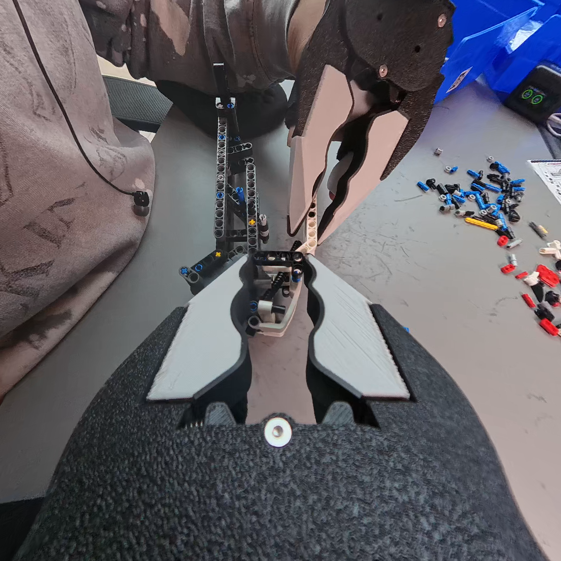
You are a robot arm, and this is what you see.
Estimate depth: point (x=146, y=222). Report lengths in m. 0.221 m.
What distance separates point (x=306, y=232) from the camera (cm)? 17.2 cm.
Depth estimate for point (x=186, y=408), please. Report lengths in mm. 60 mm.
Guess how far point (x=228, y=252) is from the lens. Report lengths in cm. 17.0 cm.
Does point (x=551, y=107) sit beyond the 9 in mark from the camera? Yes.
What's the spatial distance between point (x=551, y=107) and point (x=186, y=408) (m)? 0.661 m.
